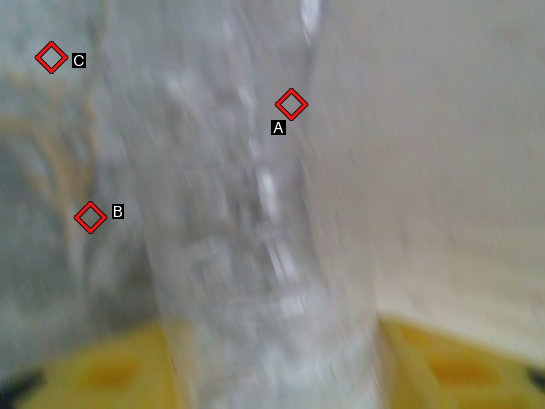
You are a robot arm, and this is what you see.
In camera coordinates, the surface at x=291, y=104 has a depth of 11 centimetres.
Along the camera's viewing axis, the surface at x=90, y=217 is 9 centimetres out.
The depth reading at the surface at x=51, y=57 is 8 centimetres.
